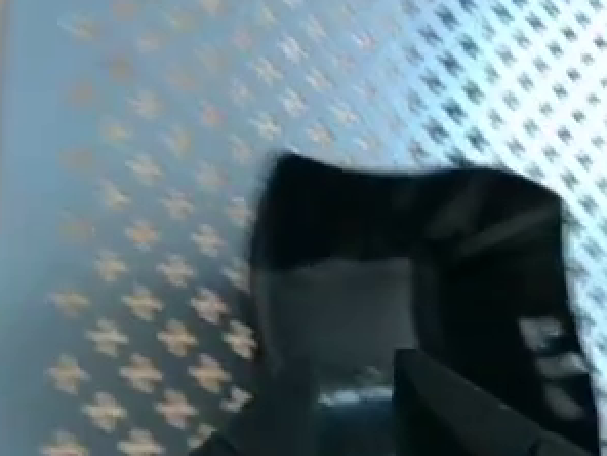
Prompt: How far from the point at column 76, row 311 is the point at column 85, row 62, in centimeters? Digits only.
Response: 5.8

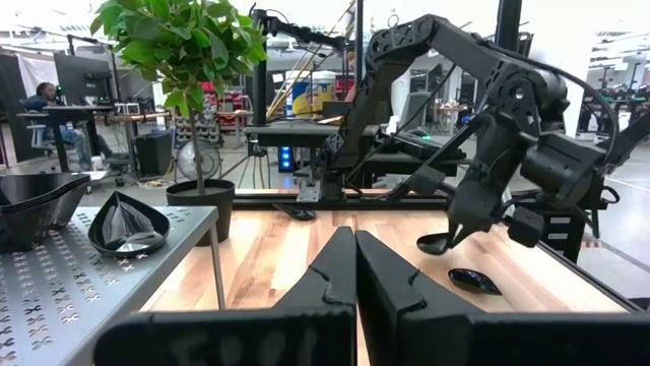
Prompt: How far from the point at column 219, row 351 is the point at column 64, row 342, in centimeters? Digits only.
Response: 16.6

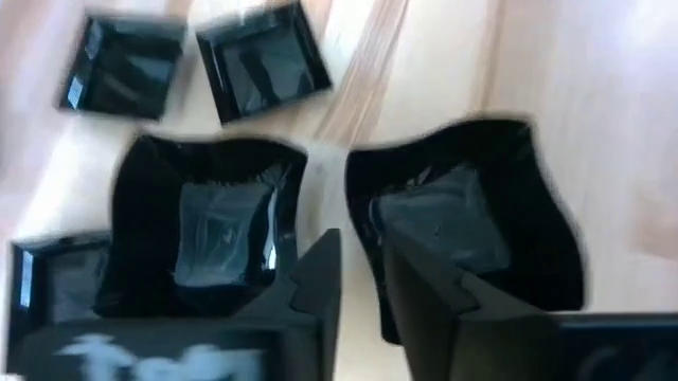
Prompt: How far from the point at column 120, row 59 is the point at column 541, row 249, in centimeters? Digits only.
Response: 24.3

